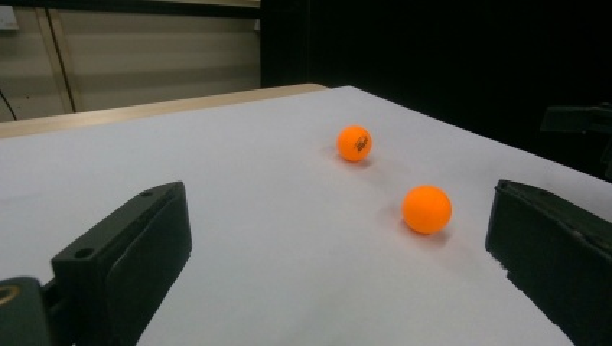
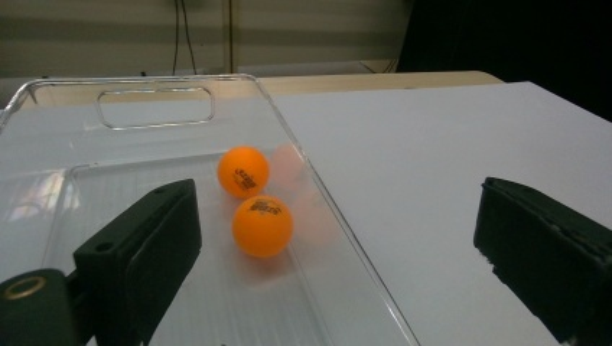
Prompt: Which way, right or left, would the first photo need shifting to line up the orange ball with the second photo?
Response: Left

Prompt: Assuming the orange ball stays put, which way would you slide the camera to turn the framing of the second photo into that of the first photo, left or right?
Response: Left

